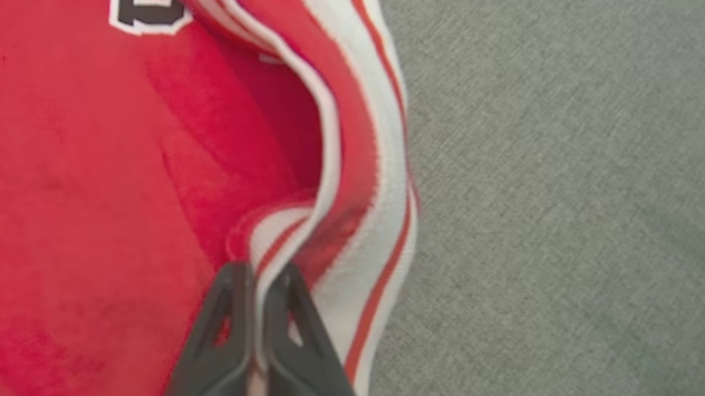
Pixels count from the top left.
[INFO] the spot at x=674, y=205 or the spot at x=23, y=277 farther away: spot at x=674, y=205
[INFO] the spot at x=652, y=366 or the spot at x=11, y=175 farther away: spot at x=652, y=366
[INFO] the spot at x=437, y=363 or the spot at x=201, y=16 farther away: spot at x=437, y=363
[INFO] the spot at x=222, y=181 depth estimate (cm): 12.3
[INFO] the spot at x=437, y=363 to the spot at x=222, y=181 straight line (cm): 9.0
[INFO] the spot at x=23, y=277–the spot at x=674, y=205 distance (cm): 22.1
